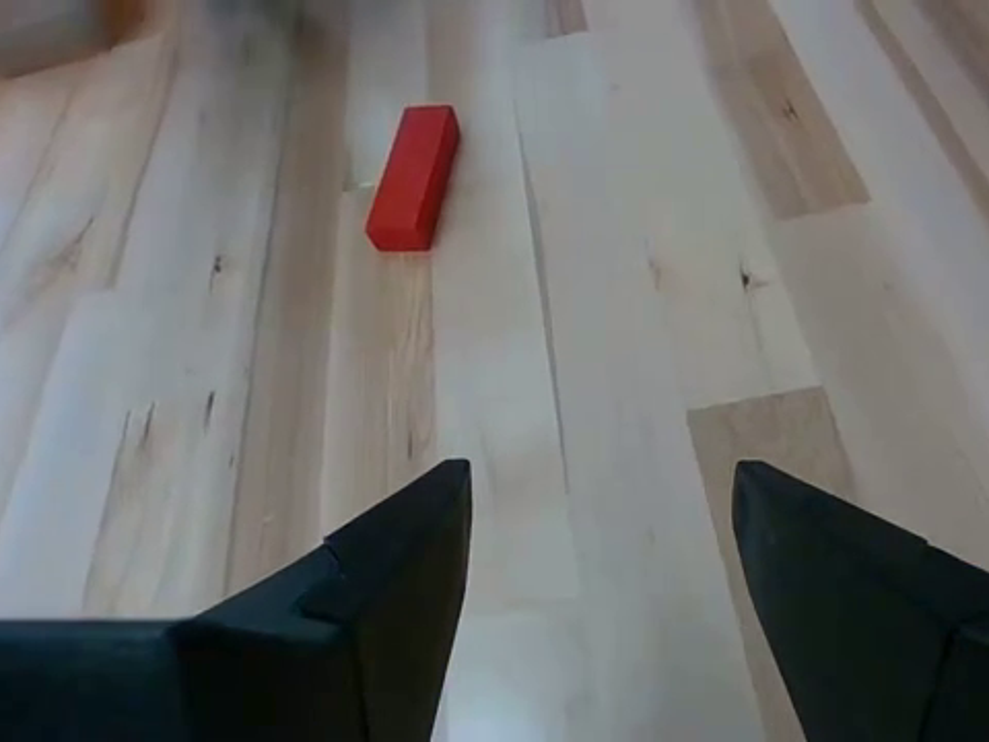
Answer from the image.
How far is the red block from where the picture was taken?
Maybe 28.7 cm.
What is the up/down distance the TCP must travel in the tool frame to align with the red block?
Target offset 3.8 cm up.
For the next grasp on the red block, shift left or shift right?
Pretty sure it's left.
